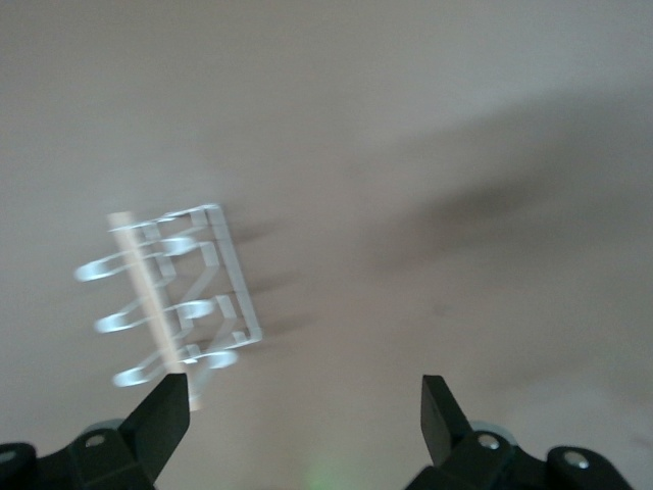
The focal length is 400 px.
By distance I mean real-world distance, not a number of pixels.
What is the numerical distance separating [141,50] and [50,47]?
129mm

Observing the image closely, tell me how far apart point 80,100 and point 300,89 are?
327 millimetres

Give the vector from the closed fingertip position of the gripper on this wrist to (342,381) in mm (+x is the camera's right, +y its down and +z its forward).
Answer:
(32, 160, 502)

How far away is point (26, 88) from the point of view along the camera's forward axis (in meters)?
0.576

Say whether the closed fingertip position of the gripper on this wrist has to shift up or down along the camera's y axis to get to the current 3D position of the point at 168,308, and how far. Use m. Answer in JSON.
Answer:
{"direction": "down", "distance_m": 0.033}

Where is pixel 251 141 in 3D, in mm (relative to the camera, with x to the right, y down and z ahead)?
(-119, -164, 601)

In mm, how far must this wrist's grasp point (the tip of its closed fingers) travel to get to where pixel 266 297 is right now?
484

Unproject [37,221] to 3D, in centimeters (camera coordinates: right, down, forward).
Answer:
(-45.1, -4.4, 60.4)

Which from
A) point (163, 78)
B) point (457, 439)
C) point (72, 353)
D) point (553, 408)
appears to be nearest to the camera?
point (457, 439)

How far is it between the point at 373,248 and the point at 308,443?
0.357m

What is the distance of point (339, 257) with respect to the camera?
635 millimetres

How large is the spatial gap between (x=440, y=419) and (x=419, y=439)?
641mm

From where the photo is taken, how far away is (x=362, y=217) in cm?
62.7

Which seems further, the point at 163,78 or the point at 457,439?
the point at 163,78

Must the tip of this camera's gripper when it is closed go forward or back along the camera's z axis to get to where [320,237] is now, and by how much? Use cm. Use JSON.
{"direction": "forward", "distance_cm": 46.4}

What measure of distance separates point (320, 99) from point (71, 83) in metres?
0.367

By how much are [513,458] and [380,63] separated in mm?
595

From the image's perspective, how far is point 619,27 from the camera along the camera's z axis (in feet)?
1.975

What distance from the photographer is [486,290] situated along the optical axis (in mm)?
655

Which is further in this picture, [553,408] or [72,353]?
[553,408]

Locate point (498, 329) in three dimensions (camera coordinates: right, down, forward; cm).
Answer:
(28.5, 13.5, 66.6)

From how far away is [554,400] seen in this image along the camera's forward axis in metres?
0.691

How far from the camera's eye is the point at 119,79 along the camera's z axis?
0.579 metres

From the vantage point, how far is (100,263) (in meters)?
0.465

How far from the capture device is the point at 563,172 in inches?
24.87

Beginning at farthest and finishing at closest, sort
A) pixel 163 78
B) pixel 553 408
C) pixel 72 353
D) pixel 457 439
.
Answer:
1. pixel 553 408
2. pixel 72 353
3. pixel 163 78
4. pixel 457 439

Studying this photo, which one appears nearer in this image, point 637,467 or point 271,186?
point 271,186
